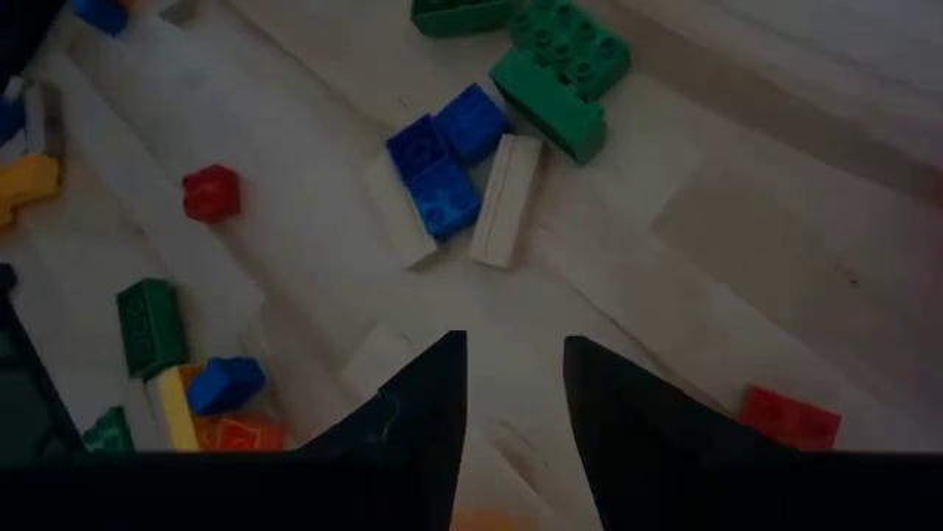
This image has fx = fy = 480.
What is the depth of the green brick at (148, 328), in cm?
32.8
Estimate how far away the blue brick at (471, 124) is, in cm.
27.1
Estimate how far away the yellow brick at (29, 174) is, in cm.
41.9
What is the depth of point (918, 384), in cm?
19.7
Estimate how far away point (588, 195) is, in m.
0.26
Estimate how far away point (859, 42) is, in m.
0.22
